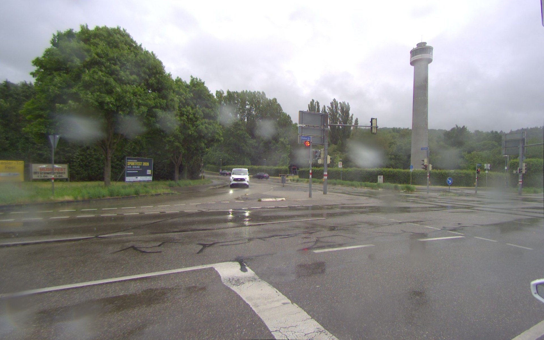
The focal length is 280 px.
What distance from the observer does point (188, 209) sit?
11.0 m

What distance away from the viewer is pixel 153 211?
1017cm

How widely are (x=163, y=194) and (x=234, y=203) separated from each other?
7.92 m

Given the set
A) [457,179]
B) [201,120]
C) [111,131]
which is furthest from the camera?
[457,179]

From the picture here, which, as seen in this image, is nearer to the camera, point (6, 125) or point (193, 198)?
point (193, 198)

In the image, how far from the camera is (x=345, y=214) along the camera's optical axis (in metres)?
10.1

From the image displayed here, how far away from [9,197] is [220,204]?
28.7 ft

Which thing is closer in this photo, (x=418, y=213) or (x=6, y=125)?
(x=418, y=213)

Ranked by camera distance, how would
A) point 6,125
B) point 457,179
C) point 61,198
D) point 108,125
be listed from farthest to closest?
1. point 457,179
2. point 6,125
3. point 108,125
4. point 61,198

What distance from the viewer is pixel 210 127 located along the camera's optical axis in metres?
29.3

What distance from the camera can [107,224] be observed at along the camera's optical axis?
21431 millimetres

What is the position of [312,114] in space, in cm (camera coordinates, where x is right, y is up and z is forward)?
(302, 430, 2159)

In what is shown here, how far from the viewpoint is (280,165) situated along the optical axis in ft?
235

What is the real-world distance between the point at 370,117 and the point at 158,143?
2260cm

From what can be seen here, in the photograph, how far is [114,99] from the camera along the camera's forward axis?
17953mm

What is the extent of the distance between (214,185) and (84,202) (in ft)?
43.0

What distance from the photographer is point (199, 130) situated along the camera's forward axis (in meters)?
28.2

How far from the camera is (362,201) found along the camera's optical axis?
14.9m

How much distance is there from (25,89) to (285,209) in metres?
43.2

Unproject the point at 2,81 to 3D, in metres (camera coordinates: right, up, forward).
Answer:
(-34.76, 11.18, 35.76)

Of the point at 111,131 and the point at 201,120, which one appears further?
the point at 201,120

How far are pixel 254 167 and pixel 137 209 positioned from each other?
69.0 m

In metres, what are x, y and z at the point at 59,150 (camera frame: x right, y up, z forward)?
(-27.62, 2.67, 35.89)
